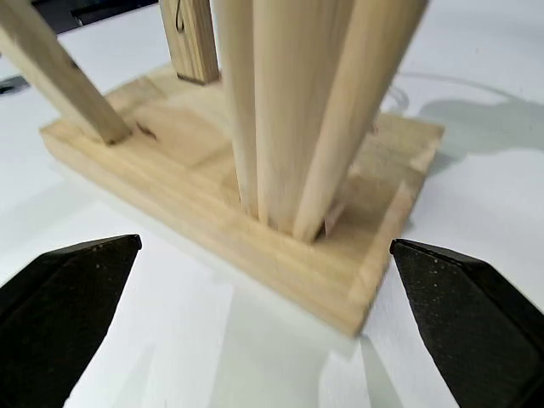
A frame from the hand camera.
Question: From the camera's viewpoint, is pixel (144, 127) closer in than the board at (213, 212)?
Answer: no

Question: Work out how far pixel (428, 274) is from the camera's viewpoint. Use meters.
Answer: 0.077m

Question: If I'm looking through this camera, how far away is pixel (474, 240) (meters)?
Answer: 0.146m

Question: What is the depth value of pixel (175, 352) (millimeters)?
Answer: 116mm

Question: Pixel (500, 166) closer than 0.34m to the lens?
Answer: yes

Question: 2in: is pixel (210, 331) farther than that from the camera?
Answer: yes

